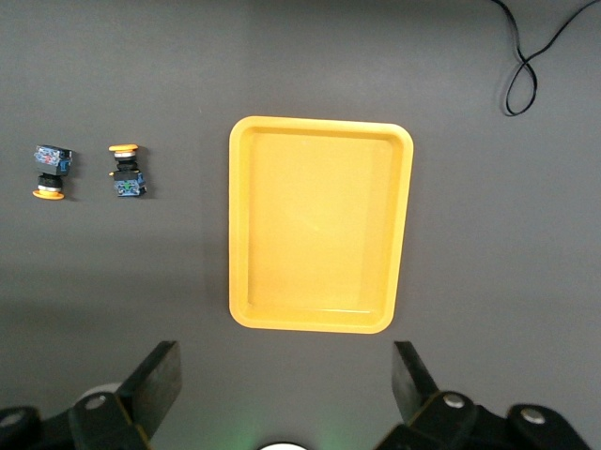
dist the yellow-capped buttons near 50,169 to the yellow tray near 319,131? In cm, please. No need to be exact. ~41 cm
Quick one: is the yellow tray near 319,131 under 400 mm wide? Yes
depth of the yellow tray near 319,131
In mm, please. ~534 mm
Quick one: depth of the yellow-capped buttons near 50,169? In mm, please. ~540 mm
